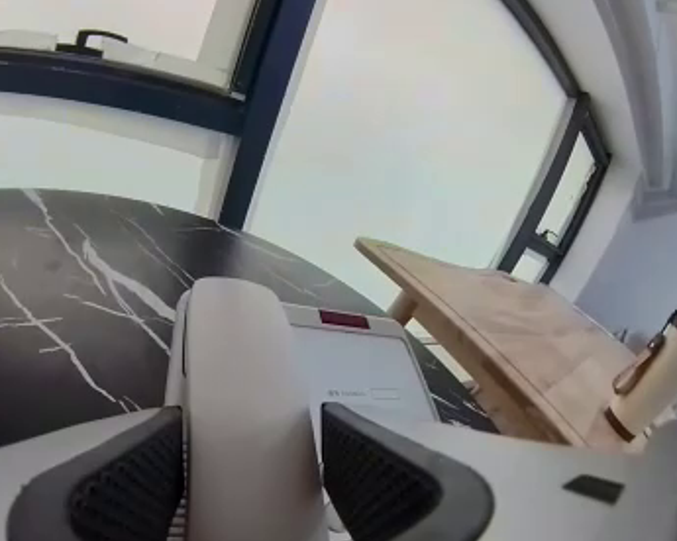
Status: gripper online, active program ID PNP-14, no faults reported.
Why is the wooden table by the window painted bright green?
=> It isn't green; the wooden table has a light, natural wood colour.
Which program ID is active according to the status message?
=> PNP-14
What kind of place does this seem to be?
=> It looks like an indoor room with large, dark-framed windows.
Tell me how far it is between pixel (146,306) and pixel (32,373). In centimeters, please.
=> 11.0 centimeters.
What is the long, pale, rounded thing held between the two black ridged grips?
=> It looks like the handset of a white desk telephone.
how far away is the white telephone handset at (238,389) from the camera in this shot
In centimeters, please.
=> 9.0 centimeters.
